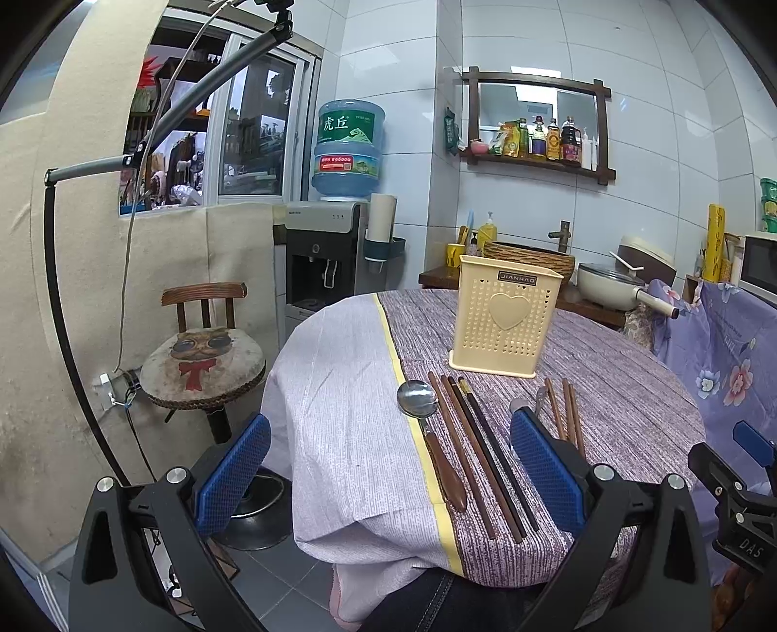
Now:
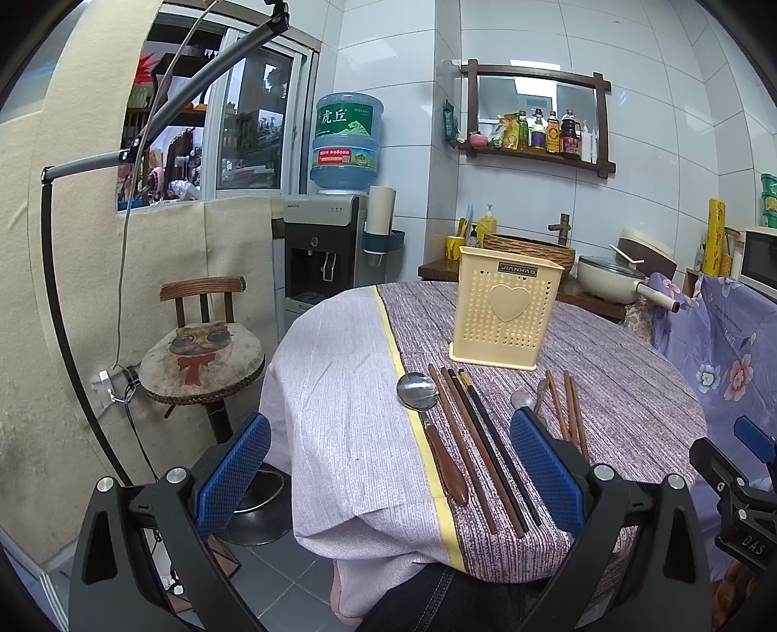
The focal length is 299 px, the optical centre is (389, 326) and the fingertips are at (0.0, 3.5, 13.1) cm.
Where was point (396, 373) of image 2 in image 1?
[396, 381]
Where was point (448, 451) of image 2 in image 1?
[447, 458]
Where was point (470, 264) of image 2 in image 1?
[470, 272]
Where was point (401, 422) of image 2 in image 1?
[401, 429]
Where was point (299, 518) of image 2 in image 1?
[300, 523]
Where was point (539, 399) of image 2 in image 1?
[538, 406]
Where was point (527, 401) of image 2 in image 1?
[527, 404]
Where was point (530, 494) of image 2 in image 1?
[528, 500]
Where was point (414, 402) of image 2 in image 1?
[414, 410]
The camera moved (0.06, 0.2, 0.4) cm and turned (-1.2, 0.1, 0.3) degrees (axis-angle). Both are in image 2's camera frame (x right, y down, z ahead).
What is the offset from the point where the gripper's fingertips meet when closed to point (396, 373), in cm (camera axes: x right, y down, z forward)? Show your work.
Match in image 1: (396, 381)
Lens distortion: small
Without the rotation = (396, 381) rotated by (1.2, -0.1, -0.3) degrees = (396, 375)
Shift in y = 375 - 373 = 2 px, too small to triangulate
Depth by eye ≈ 37.0 cm
Right of the camera = (x - centre x) × depth / focal length = (396 - 389) × 37.0 / 299 = 0.9 cm
Down from the camera = (y - centre y) × depth / focal length = (373 - 326) × 37.0 / 299 = 5.8 cm
From the fingertips = (right, down, depth) - fingertips = (0.9, 5.8, 37.0) - (0.0, 3.5, 13.1) = (0.9, 2.3, 23.9) cm
Between the fingers? no
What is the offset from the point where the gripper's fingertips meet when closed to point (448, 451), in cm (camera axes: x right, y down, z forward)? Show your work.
Match in image 1: (447, 458)
Lens distortion: small
Without the rotation = (447, 458) rotated by (1.2, -0.1, -0.3) degrees = (447, 450)
Shift in x = 447 - 448 = -1 px, too small to triangulate
Depth by eye ≈ 24.8 cm
Right of the camera ≈ 5.3 cm
Down from the camera ≈ 11.2 cm
From the fingertips = (right, down, depth) - fingertips = (5.3, 11.2, 24.8) - (0.0, 3.5, 13.1) = (5.3, 7.7, 11.7) cm
Between the fingers? no
